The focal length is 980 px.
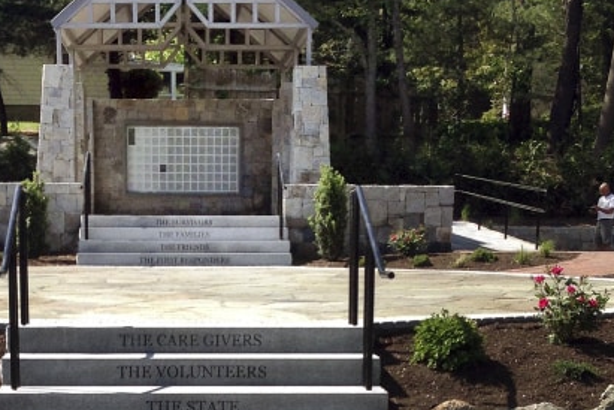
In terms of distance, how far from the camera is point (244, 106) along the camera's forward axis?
19.0 meters

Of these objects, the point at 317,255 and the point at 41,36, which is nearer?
the point at 317,255

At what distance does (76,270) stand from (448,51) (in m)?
19.5

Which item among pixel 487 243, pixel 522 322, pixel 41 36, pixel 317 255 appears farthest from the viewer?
pixel 41 36

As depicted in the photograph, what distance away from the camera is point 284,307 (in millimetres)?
9934

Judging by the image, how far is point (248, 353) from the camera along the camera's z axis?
27.8 ft

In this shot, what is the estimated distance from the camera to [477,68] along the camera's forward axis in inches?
1303

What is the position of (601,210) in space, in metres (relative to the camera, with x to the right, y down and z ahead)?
(5.71, 0.12, 19.75)

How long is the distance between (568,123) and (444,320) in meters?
21.0

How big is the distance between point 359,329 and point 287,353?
685mm

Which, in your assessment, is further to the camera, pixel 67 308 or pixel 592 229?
pixel 592 229

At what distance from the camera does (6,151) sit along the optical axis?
24.7m

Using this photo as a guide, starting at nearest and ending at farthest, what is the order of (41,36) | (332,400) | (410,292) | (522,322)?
(332,400)
(522,322)
(410,292)
(41,36)

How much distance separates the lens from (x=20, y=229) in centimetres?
826

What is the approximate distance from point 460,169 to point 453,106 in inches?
326

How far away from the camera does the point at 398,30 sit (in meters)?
27.4

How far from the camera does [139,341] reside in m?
8.46

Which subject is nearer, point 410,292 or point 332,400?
point 332,400

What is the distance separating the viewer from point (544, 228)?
22.4 metres

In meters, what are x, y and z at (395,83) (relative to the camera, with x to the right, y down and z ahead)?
(2.77, -3.87, 31.72)

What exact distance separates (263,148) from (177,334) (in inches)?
427

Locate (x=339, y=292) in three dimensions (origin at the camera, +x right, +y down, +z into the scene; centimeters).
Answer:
(37, 99, 1115)

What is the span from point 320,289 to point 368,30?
17836 millimetres
